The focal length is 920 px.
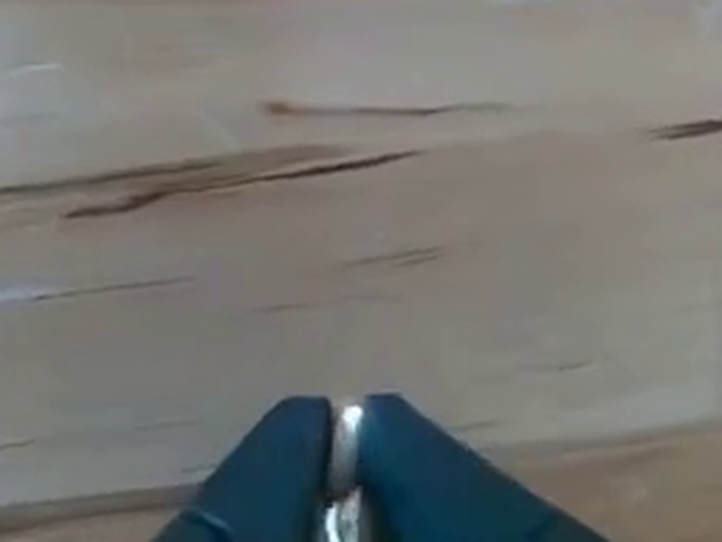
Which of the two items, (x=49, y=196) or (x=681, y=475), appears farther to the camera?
(x=681, y=475)

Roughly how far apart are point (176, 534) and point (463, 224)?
4.1 cm

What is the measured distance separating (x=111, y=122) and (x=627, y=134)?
0.050m

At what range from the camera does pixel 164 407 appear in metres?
0.092

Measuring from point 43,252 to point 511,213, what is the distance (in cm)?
4.6

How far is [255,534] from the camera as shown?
0.229ft

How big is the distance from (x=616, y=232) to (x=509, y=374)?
18mm

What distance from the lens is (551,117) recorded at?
0.301 feet

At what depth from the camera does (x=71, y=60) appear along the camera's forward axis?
80 mm

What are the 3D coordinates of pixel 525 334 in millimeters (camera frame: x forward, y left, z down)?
(97, -17, 7)

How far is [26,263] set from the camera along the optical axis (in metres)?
0.085

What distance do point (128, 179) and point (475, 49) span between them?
0.035m

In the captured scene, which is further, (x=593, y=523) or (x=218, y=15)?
(x=593, y=523)

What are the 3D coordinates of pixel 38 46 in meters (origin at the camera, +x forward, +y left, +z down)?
(0.081, 0.029, -0.020)

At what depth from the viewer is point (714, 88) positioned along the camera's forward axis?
95 millimetres

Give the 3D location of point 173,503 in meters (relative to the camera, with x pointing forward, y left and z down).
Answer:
(0.095, 0.020, 0.025)

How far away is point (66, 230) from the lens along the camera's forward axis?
3.36 inches

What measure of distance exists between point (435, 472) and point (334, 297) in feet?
0.066

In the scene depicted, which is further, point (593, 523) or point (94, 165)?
point (593, 523)

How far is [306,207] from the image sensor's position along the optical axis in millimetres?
88

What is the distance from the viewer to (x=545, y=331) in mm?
98
